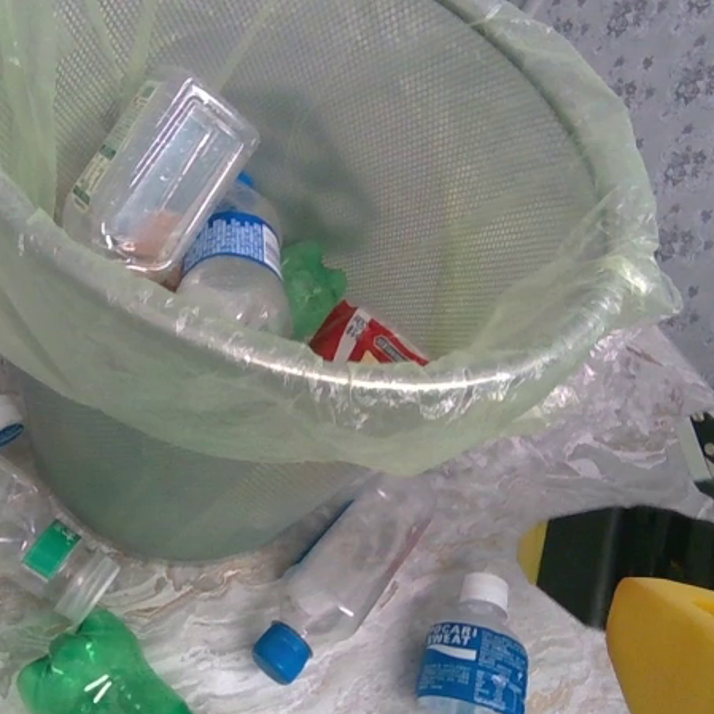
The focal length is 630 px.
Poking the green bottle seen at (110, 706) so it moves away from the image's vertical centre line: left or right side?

right

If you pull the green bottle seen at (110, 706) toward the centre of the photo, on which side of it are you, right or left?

right

